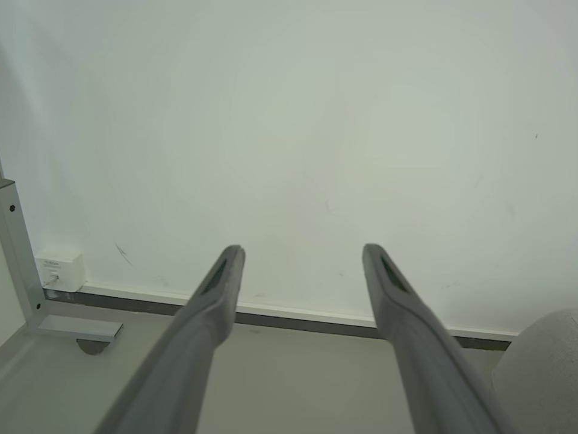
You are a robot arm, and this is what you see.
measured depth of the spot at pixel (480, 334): 30.6 in.
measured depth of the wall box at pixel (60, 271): 24.5 in.
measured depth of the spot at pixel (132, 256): 25.7 in.
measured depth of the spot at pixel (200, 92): 20.1 in.
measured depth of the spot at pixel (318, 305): 28.4 in.
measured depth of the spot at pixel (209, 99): 20.3 in.
